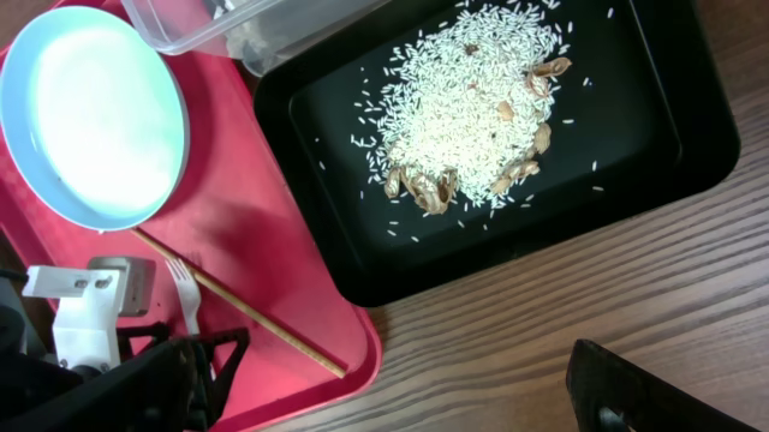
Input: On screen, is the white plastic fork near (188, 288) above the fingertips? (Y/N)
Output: Y.
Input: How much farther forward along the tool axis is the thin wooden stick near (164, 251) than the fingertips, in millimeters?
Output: Approximately 240 mm.
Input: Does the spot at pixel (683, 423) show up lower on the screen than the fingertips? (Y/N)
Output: Y.
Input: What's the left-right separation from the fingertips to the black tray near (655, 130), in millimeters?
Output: 186 mm right.
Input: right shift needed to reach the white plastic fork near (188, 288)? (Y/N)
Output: N
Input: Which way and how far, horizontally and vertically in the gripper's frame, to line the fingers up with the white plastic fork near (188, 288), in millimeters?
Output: Move 180 mm left and 140 mm down.
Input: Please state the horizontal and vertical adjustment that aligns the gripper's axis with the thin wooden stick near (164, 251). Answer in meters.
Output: You'd move 0.203 m left and 0.109 m down.
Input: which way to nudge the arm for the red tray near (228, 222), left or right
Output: I'd say left.
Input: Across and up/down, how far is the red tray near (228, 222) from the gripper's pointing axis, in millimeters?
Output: Move 136 mm left and 78 mm down.
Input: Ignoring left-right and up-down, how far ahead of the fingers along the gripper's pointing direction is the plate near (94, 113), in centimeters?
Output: Roughly 27.6 cm ahead of the tips.
